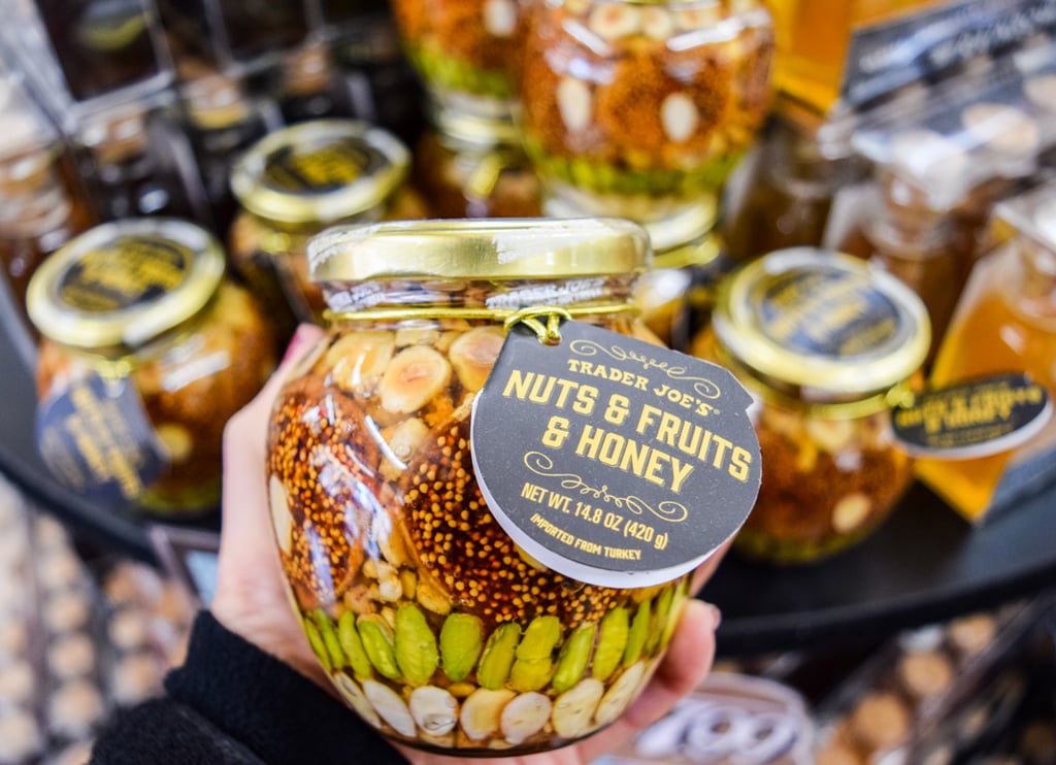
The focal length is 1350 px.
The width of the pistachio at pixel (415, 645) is 0.009 m.
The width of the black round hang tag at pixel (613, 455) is 0.060 m.
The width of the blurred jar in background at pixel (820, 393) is 0.095 m.
